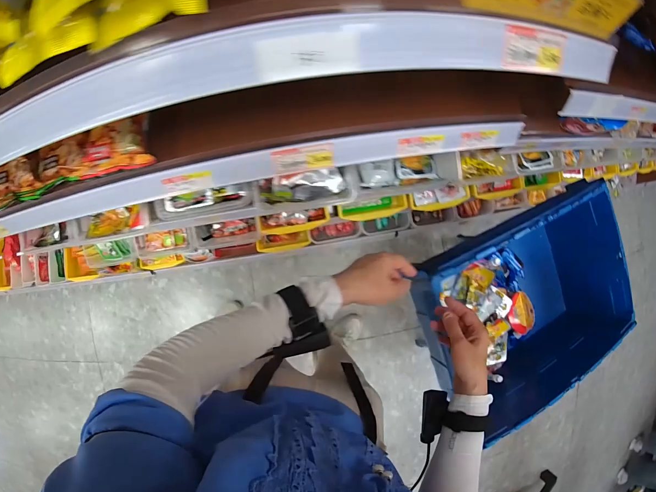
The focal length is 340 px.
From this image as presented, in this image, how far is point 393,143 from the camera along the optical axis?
1.272ft

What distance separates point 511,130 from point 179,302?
1302 mm

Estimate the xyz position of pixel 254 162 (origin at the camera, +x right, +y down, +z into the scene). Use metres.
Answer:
(-0.083, -0.095, 0.367)

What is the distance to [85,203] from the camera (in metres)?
0.351

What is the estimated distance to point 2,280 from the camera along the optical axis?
0.971m

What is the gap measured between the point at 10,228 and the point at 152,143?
299 millimetres

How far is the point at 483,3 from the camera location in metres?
0.166

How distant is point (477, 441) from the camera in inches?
14.29

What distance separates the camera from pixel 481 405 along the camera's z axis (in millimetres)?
377

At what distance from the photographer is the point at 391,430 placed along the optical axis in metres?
1.275

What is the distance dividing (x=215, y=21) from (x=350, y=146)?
0.798ft

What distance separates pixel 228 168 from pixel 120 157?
12.8 cm

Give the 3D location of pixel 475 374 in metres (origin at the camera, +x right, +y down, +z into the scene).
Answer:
(0.198, 0.170, 0.392)

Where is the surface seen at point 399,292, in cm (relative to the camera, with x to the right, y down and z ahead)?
(8.9, 5.8, 40.9)

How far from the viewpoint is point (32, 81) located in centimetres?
14.6

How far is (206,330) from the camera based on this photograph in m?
0.303
